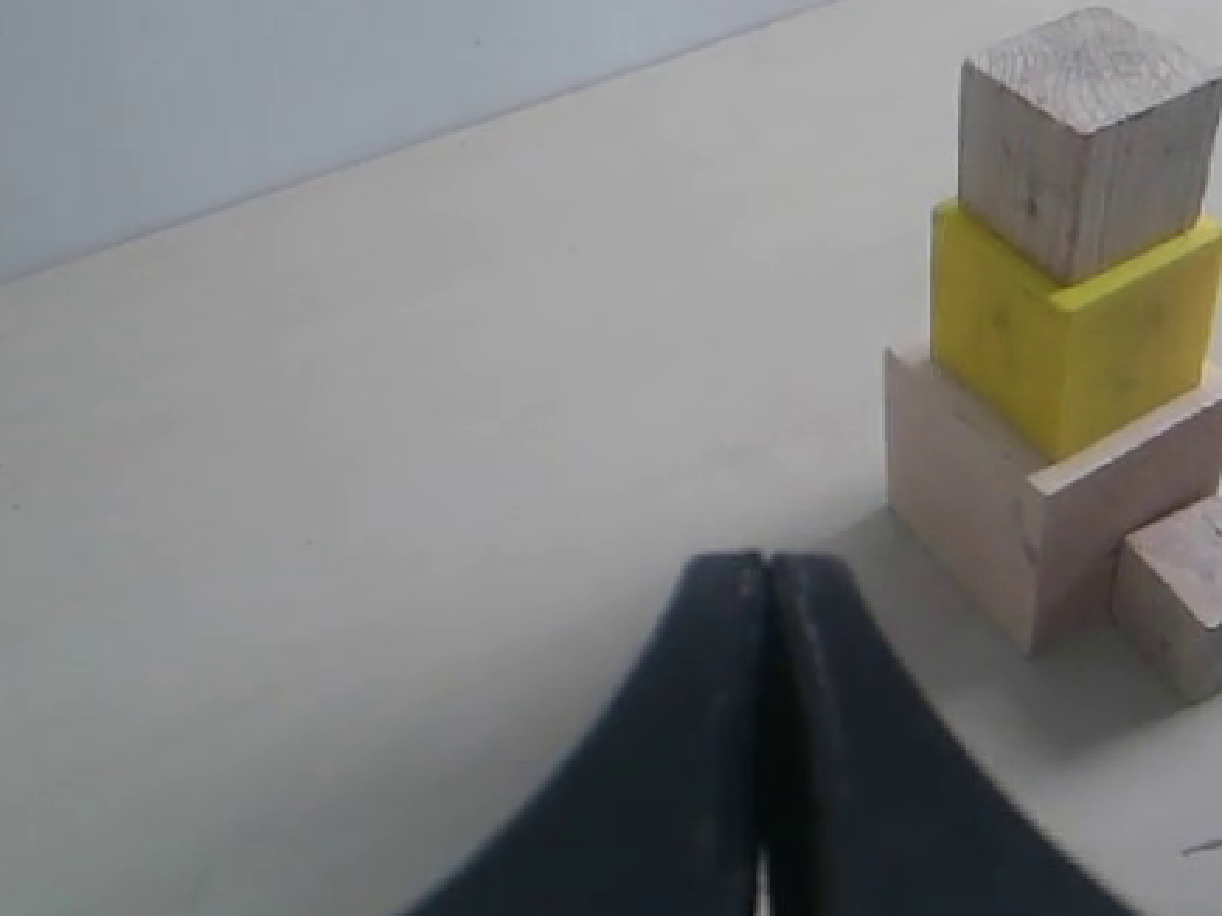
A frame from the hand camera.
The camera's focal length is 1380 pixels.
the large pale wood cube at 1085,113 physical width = 0.062 meters
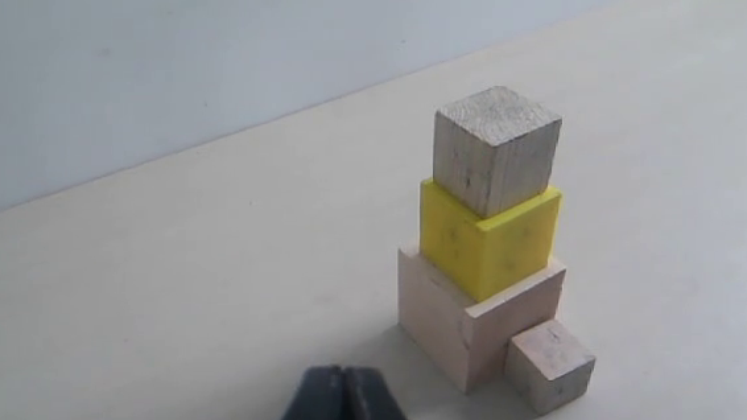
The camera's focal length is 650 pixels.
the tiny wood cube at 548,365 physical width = 0.047 meters
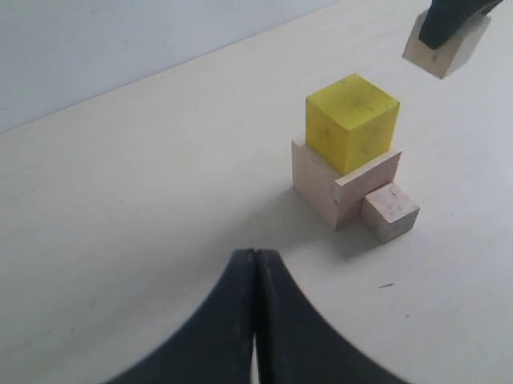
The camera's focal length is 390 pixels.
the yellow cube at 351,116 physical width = 0.091 meters
